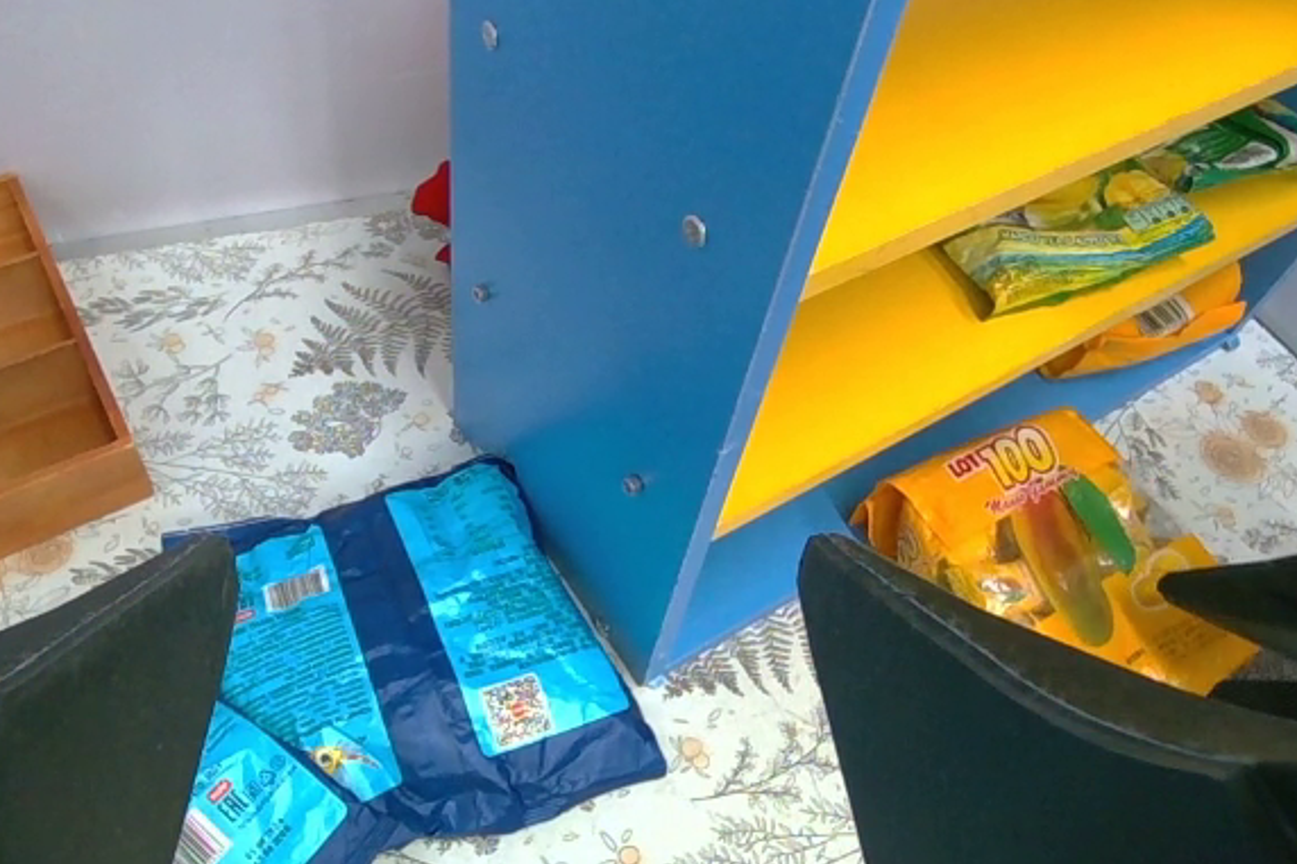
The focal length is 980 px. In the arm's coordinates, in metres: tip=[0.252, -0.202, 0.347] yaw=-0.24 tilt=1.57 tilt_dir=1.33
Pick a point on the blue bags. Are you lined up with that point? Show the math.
Blue bags: at (434, 638)
Where the gripper would land if it went straight down: below the picture
Error right in the picture ≈ -0.025 m
Error up in the picture ≈ 0.133 m
Picture right, in the arm's axes = (cos(yaw), sin(yaw)) = (cos(-0.24), sin(-0.24)) = (0.971, -0.238)
Picture up, in the arm's axes = (-sin(yaw), cos(yaw)) = (0.238, 0.971)
Move = error right · picture right + error up · picture up = -0.025 · (0.971, -0.238) + 0.133 · (0.238, 0.971) = (0.007, 0.135) m
New position = tip + move = (0.252, -0.202) + (0.007, 0.135) = (0.259, -0.067) m
Distance to move = √(0.007² + 0.135²) = 0.135 m
Lined up (within 0.02 m)? 0.135 ≥ 0.02, so no
